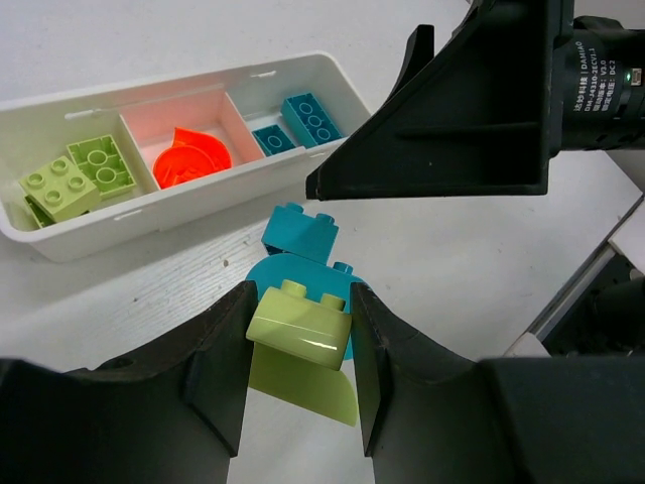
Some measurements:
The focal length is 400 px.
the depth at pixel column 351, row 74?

45.5 centimetres

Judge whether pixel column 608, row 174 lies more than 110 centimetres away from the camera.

no

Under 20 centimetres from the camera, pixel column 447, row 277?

no

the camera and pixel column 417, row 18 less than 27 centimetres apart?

no

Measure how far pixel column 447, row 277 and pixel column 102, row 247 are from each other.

29.8 centimetres

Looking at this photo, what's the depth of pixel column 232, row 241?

32.3 centimetres

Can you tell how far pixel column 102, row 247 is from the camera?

27.8 centimetres

